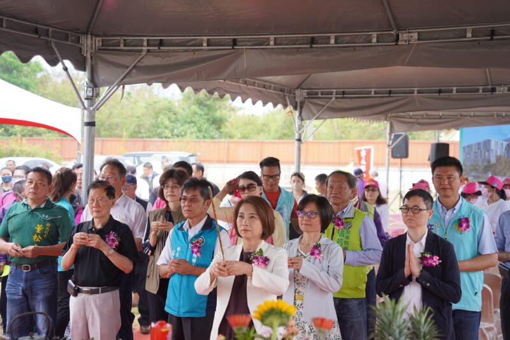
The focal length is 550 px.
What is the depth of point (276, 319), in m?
1.570
